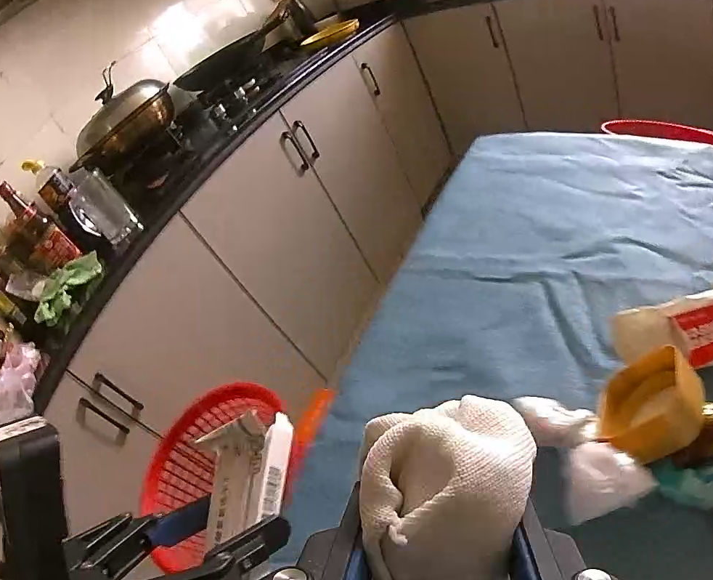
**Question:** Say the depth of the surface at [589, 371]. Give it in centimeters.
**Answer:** Depth: 29.4 centimeters.

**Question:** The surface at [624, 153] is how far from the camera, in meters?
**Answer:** I'd say 0.453 meters.

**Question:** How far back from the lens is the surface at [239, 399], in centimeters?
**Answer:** The camera is 45.6 centimeters from the surface at [239, 399].

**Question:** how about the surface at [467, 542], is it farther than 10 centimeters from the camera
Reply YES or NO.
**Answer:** NO.

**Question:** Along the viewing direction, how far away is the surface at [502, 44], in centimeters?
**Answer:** It's about 137.1 centimeters away.

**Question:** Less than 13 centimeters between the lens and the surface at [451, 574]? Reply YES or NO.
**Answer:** YES.

